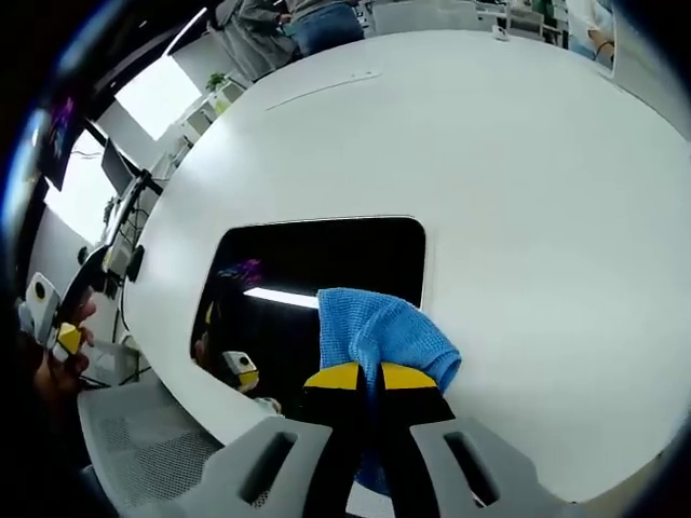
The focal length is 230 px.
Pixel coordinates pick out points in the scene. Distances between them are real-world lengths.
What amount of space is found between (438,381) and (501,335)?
50mm

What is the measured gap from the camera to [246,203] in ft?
0.835

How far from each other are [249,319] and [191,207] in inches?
12.16

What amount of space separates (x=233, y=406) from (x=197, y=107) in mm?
5043

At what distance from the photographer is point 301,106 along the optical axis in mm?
344

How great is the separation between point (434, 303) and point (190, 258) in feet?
1.034

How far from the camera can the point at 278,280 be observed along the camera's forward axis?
0.183 m

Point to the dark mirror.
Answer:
[313,264]

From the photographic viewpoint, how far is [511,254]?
131 millimetres

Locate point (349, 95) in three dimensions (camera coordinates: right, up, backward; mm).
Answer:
(-13, 278, -303)

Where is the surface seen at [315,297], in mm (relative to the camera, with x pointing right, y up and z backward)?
(-30, -25, -163)

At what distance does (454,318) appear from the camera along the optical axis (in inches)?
5.06

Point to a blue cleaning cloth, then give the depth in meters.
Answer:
[378,330], 0.111 meters

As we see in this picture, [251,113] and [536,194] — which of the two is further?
[251,113]

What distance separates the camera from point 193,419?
6.19 inches

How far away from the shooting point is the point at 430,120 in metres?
0.213

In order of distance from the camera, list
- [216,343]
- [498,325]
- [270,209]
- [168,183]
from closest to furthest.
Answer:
[498,325] → [216,343] → [270,209] → [168,183]

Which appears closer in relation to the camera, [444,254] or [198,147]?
[444,254]

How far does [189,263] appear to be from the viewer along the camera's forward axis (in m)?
0.258
